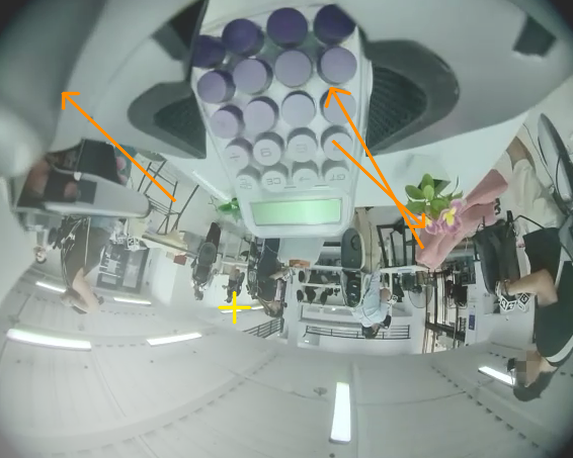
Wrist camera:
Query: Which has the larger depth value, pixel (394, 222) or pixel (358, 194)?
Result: Pixel (394, 222)
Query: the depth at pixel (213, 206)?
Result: 2.49 m
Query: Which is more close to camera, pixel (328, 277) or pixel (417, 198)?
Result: Pixel (417, 198)
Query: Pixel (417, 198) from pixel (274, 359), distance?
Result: 4.19 m
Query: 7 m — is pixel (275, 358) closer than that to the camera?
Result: Yes
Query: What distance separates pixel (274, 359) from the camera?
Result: 2.94 m
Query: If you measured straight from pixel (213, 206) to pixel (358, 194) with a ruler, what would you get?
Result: 2.58 m
